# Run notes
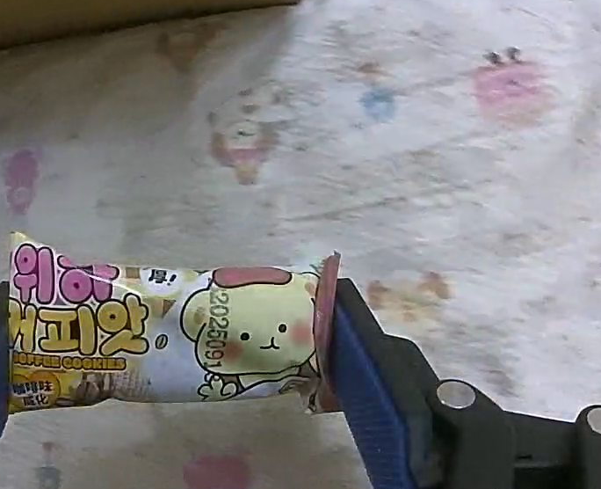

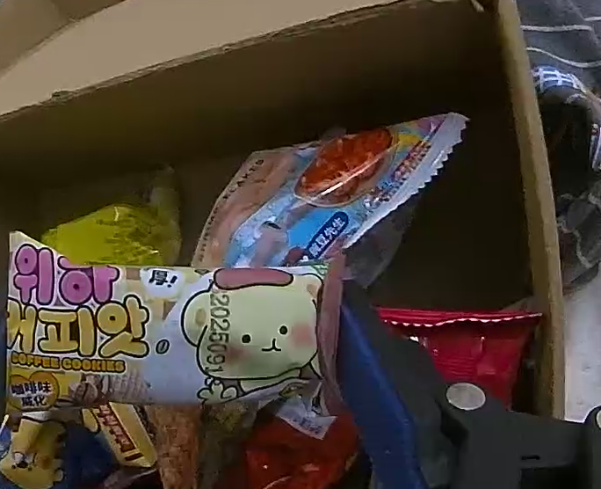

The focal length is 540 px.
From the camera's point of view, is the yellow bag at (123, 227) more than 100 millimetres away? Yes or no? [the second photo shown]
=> Yes.
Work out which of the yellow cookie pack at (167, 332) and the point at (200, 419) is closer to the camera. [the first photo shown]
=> The yellow cookie pack at (167, 332).
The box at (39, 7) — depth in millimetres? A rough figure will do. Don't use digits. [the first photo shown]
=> One hundred thirty-seven millimetres.
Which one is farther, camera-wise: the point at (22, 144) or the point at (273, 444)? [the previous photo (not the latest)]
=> The point at (22, 144).
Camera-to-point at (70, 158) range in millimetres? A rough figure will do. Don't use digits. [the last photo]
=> Two hundred forty-nine millimetres.
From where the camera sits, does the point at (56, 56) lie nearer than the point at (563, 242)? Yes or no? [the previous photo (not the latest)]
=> No.
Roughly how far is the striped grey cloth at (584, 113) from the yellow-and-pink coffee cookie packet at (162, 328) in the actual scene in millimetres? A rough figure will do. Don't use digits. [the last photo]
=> One hundred sixty-four millimetres.
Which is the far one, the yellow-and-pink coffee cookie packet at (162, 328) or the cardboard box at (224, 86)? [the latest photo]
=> The cardboard box.
